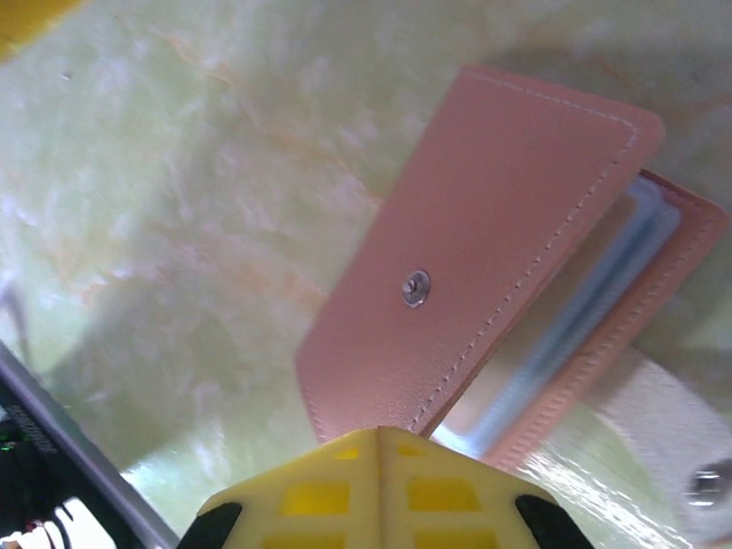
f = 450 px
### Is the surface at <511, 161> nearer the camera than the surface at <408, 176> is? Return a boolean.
true

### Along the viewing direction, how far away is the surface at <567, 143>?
10 centimeters

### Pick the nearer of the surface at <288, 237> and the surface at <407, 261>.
the surface at <407, 261>

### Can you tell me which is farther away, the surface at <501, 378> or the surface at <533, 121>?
the surface at <501, 378>

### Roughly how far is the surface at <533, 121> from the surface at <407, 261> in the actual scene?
5 centimeters

